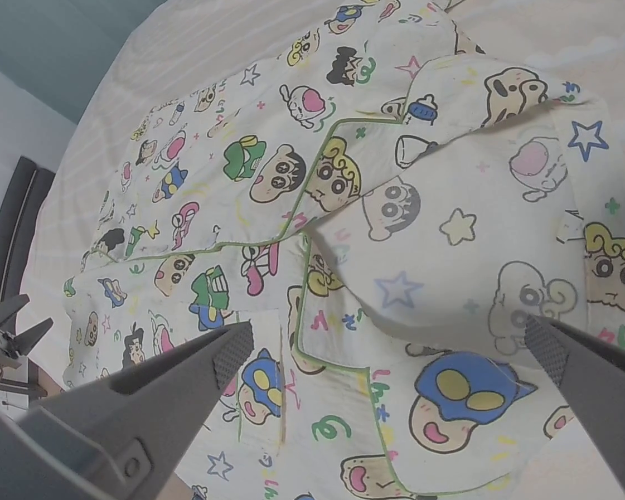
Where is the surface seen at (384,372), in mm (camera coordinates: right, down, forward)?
(33, 61, 139)

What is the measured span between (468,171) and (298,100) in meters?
0.173

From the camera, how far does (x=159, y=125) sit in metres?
0.396

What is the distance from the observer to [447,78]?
147mm

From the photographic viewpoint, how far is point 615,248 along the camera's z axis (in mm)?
95

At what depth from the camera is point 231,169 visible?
0.894ft

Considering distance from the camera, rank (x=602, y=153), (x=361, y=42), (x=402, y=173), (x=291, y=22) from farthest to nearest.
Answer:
(x=291, y=22) → (x=361, y=42) → (x=402, y=173) → (x=602, y=153)

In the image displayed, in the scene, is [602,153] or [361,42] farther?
[361,42]

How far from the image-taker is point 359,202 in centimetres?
19.1

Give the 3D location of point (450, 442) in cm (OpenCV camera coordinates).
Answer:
(5.5, 9.0, 11.2)

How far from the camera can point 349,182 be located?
18.6 cm

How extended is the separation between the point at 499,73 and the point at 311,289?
0.575 feet

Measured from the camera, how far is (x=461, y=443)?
11.1 cm

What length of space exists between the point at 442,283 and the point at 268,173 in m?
0.160

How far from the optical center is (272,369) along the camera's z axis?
0.193m

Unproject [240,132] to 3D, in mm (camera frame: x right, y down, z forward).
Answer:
(-75, -111, 269)

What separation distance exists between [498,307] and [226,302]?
0.610 ft

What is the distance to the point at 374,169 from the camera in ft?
0.606

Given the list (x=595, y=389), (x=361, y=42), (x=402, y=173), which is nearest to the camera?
(x=595, y=389)

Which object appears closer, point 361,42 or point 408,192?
point 408,192

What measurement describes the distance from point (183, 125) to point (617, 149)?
435mm

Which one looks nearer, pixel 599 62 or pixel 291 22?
pixel 599 62

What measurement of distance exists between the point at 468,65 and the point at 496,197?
8.9cm
